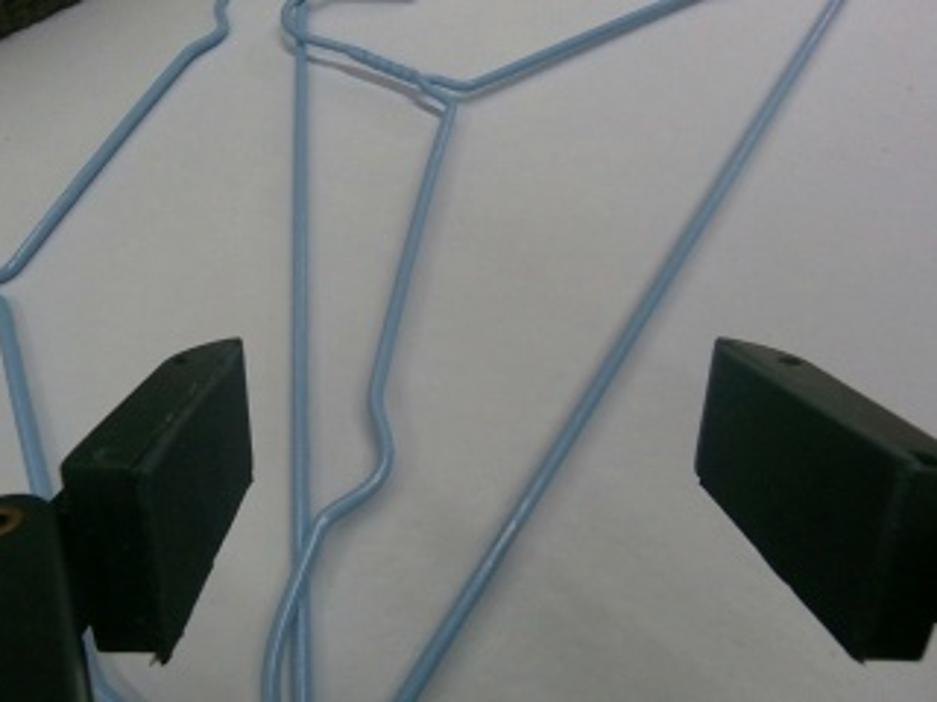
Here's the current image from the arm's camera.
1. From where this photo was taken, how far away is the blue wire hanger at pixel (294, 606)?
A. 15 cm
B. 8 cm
A.
